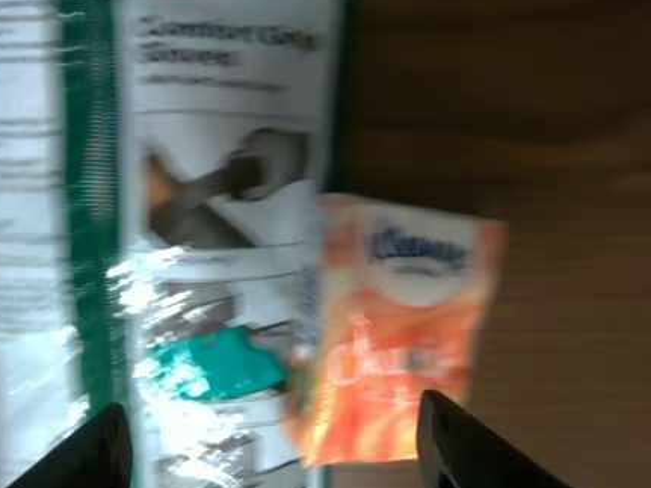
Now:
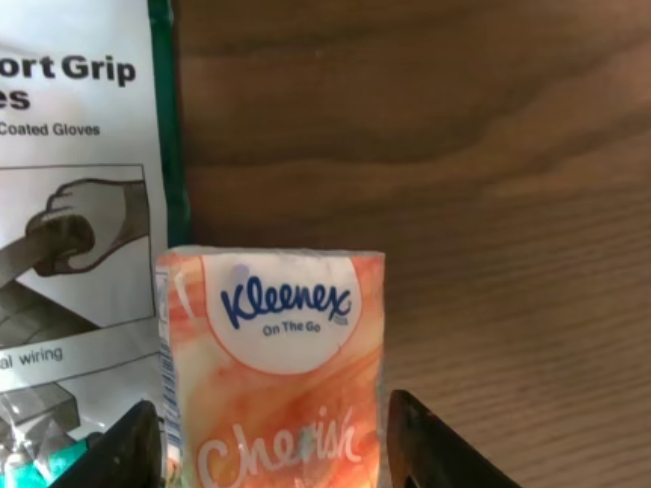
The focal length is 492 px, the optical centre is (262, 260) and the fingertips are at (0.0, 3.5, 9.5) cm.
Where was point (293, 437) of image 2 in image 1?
[402, 355]
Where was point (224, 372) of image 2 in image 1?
[358, 296]
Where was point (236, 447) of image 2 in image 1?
[359, 353]
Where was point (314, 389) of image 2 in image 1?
[426, 321]
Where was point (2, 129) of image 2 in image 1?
[213, 82]
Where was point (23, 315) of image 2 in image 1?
[212, 227]
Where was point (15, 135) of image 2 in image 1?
[222, 87]
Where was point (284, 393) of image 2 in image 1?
[402, 320]
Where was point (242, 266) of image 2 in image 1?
[385, 217]
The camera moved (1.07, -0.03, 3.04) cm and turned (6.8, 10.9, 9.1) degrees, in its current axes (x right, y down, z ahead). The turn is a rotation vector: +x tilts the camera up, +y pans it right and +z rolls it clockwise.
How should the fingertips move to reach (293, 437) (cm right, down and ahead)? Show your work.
In image 1: (402, 355)
Lens distortion: small
Corrected for the turn = (402, 355) rotated by (-6.8, -10.9, -9.1) degrees = (325, 396)
Parallax in y = 396 - 437 = -41 px
Pixels from centre = 396 - 260 = 136 px
Depth = (focal length * move down - pixels from centre * move ahead) / parallax = (492 * (-0.03) - 136 * 3.04) / (-41) = (-14.76 - 413.44) / (-41) = -428.2 / (-41) = 10.4 cm
Right of the camera = (x - centre x) * depth / focal length = (293 - 262) * 10.4 / 492 = 0.7 cm
Down from the camera = (y - centre y) * depth / focal length = (437 - 260) * 10.4 / 492 = 3.7 cm
Offset = (right, down, depth) - fingertips = (0.7, 3.7, 10.4) - (0.0, 3.5, 9.5) = (0.7, 0.2, 0.9) cm
Would the fingertips close on that exact spot? maybe
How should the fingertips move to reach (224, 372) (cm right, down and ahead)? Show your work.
In image 1: (358, 296)
Lens distortion: small
Corrected for the turn = (358, 296) rotated by (-6.8, -10.9, -9.1) degrees = (273, 346)
Parallax in x = 273 - 224 = 49 px
Pixels from centre = 273 - 262 = 11 px
Depth = (focal length * move right - pixels from centre * move ahead) / parallax = (492 * 1.07 - 11 * 3.04) / 49 = (526.44 - 33.44) / 49 = 493 / 49 = 10.1 cm
Right of the camera = (x - centre x) * depth / focal length = (224 - 262) * 10.1 / 492 = -0.8 cm
Down from the camera = (y - centre y) * depth / focal length = (372 - 260) * 10.1 / 492 = 2.3 cm
Offset = (right, down, depth) - fingertips = (-0.8, 2.3, 10.1) - (0.0, 3.5, 9.5) = (-0.8, -1.2, 0.6) cm
Would the fingertips close on that exact spot? maybe
